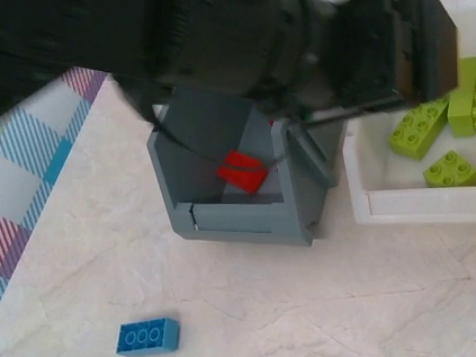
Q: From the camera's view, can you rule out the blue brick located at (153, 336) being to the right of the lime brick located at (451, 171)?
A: yes
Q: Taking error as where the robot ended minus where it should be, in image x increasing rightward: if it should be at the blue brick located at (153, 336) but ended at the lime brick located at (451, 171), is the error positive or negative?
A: positive
